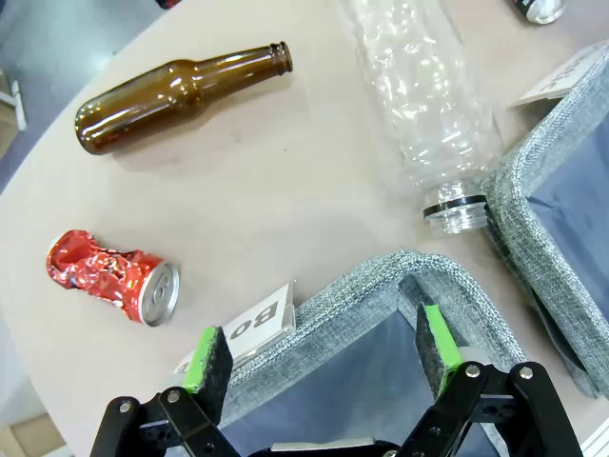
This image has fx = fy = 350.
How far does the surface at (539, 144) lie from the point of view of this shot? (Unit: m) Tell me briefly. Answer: In this image, the depth of the surface at (539, 144) is roughly 0.155 m.
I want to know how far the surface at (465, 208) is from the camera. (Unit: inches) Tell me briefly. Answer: From where the picture was taken, the surface at (465, 208) is about 7.2 in away.
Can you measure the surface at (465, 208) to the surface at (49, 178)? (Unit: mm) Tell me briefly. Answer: distance from the surface at (465, 208) to the surface at (49, 178) is roughly 394 mm
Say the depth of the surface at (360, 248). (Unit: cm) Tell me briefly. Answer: From the lens, the surface at (360, 248) is about 24.6 cm away.
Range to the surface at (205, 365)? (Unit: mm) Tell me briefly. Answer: The distance from the camera to the surface at (205, 365) is 110 mm.
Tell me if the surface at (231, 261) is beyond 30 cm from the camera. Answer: no
